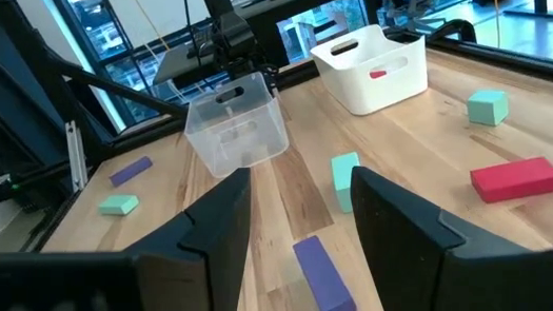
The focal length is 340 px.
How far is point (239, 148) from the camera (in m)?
0.485
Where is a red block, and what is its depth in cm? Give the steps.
Pixel: (522, 178)
Edges: (514, 161), (520, 197)
Apparent size = sqrt((520 - 514)^2 + (197 - 161)^2) = 36 px
True size: about 3.3 cm
Distance from the camera = focal length * true size / apparent size = 340 * 3.3 / 36 = 31.2 cm
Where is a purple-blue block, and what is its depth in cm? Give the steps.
Pixel: (326, 284)
Edges: (309, 285), (336, 272)
Apparent size = sqrt((336 - 309)^2 + (285 - 272)^2) = 30 px
True size: about 2.3 cm
Distance from the camera = focal length * true size / apparent size = 340 * 2.3 / 30 = 26.1 cm
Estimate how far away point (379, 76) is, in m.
0.492
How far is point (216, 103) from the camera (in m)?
0.629
